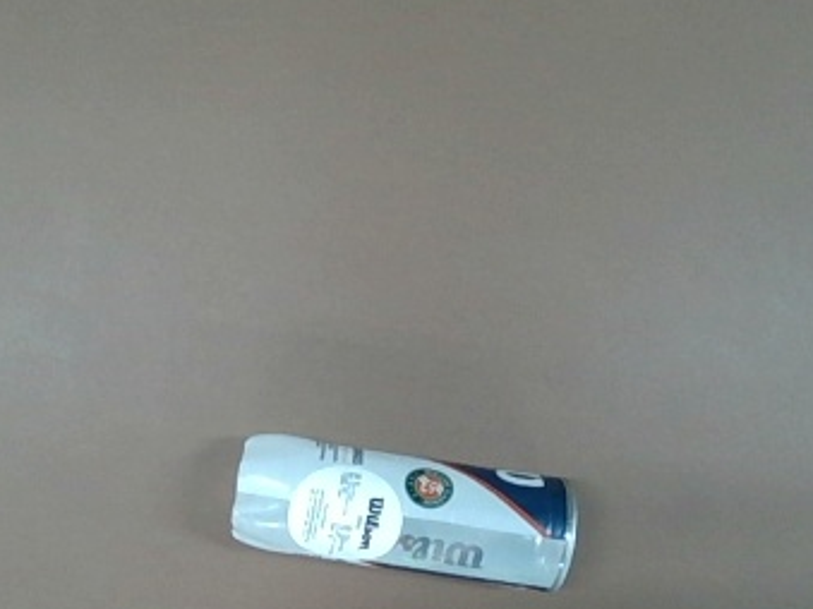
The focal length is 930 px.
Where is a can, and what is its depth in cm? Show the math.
Location: (310, 497)
Edges: (235, 486), (574, 538)
Apparent size = sqrt((574 - 235)^2 + (538 - 486)^2) = 343 px
True size: about 21.5 cm
Distance from the camera = focal length * true size / apparent size = 930 * 21.5 / 343 = 58.3 cm
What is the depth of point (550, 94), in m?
0.636
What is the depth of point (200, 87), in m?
0.634
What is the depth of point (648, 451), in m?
0.646
